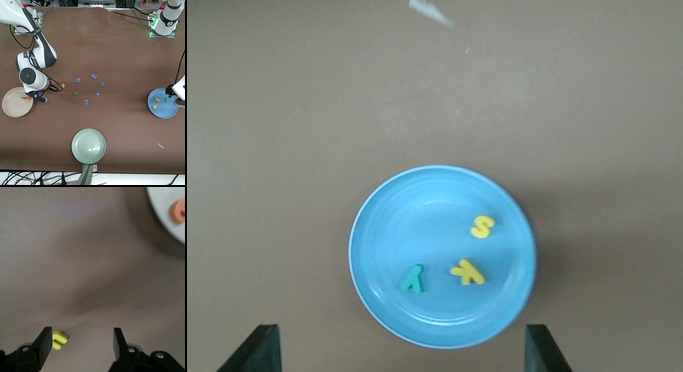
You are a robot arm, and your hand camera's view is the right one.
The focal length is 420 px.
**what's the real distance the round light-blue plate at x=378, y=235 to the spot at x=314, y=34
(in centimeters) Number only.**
23.3

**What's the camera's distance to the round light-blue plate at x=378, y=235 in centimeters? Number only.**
45.7

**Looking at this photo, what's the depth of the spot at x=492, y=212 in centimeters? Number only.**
43.7

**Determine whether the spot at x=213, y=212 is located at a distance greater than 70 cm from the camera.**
no

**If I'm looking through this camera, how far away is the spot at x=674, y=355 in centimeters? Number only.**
43.9

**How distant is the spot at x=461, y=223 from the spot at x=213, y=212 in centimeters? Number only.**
29.5

